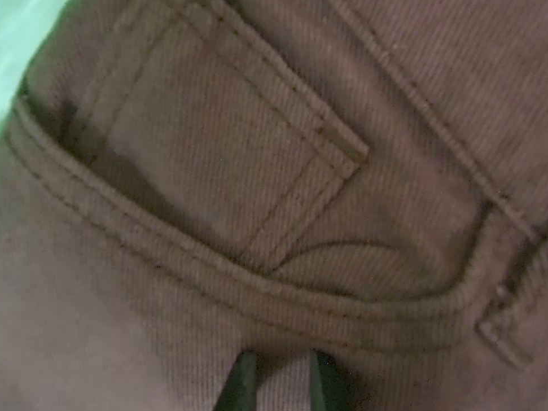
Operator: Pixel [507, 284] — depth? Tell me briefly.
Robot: The depth is 90 mm.
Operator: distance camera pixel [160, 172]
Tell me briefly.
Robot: That's 96 mm.
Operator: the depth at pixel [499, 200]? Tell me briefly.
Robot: It's 85 mm away.
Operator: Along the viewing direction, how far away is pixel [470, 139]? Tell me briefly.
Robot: 83 mm.
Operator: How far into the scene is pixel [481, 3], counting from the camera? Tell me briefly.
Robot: Approximately 76 mm.
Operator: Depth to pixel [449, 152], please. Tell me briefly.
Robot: I'd estimate 84 mm.
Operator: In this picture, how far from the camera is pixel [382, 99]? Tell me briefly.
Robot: Pixel [382, 99] sits about 83 mm away.
